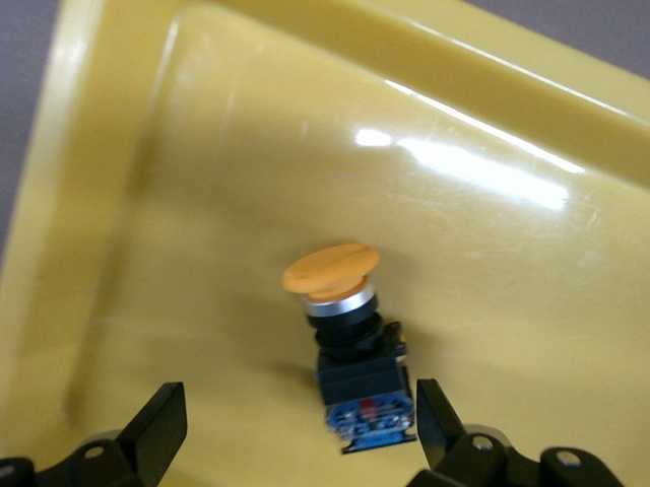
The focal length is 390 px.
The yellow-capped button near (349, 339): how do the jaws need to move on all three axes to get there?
1.9 cm right, 2.5 cm up, 1.1 cm back.
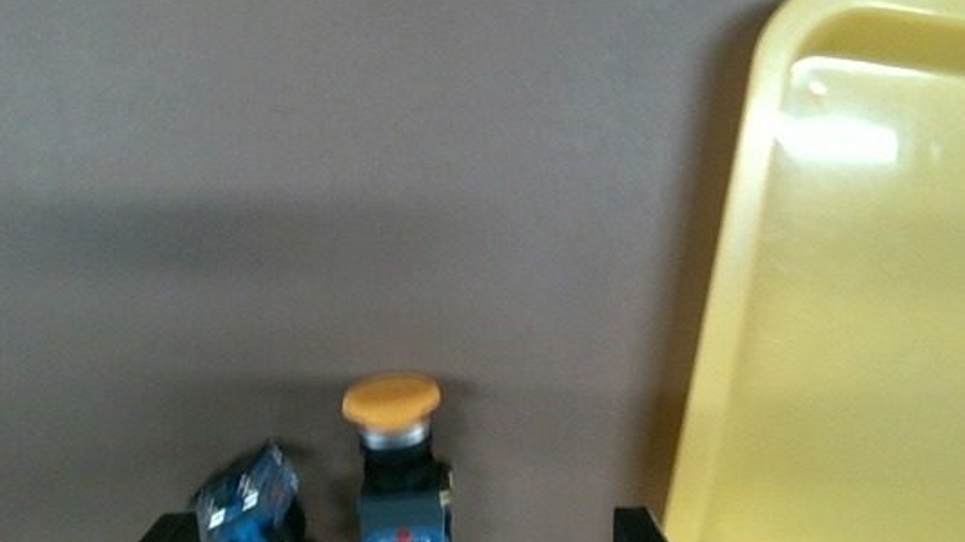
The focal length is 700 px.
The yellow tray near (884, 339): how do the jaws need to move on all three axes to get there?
18.9 cm right, 1.5 cm up, 12.4 cm forward.
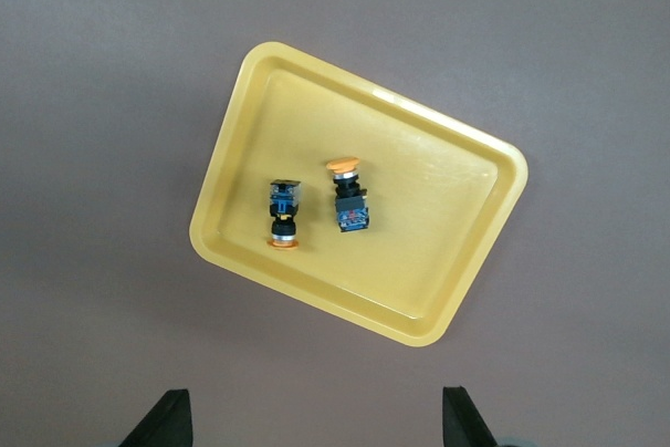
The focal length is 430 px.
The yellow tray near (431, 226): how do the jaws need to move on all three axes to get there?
11.7 cm right, 3.4 cm up, 35.1 cm forward.
